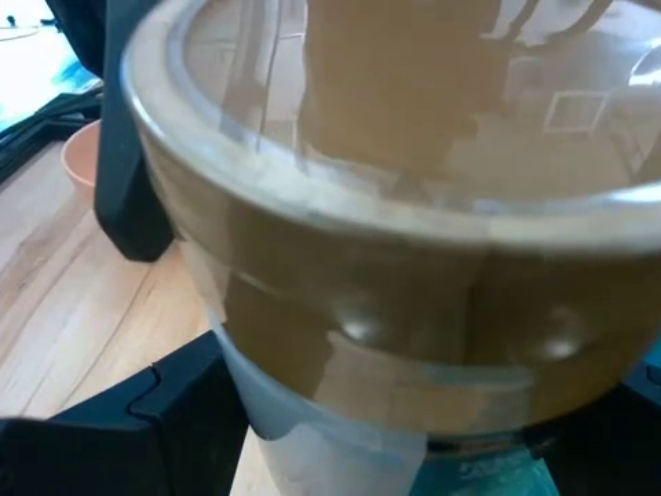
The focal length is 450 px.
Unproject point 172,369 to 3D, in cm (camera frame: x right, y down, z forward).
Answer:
(-2.6, 2.0, 7.3)

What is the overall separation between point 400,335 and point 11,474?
37mm

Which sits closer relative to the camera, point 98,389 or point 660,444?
point 660,444

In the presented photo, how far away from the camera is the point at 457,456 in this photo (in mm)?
64

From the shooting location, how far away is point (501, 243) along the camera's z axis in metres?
0.04

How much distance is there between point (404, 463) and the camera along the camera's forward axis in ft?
0.22

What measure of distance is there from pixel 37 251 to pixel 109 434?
381 millimetres

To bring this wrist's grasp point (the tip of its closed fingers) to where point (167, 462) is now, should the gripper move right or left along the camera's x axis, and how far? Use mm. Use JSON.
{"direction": "left", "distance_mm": 37}

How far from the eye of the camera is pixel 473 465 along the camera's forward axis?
0.218 feet

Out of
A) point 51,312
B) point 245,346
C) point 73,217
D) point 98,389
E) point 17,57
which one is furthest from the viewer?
point 17,57

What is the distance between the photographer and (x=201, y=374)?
71 mm

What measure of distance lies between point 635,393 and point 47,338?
0.33 m

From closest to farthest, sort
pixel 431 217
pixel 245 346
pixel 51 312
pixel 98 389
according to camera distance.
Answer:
1. pixel 431 217
2. pixel 245 346
3. pixel 98 389
4. pixel 51 312

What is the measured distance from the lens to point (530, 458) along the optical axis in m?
0.07

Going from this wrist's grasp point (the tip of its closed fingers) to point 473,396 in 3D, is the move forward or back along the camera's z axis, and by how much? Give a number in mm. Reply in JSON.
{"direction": "back", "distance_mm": 54}

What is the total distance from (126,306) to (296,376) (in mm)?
301

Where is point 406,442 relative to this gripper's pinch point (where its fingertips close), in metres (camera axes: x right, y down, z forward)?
(-0.004, 0.007, -0.047)

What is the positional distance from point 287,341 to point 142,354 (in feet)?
0.88

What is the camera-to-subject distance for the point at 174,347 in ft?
0.98

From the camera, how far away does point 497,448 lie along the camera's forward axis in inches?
2.53

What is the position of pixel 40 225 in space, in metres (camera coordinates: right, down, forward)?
(-0.250, -0.020, 0.392)

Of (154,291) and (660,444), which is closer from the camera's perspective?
(660,444)

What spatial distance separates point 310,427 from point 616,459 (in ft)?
0.16

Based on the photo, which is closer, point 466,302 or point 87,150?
point 466,302

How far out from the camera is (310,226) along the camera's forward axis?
45 millimetres

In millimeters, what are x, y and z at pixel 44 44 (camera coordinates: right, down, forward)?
(-2136, -1521, 3408)

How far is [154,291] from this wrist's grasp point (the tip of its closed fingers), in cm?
27.1
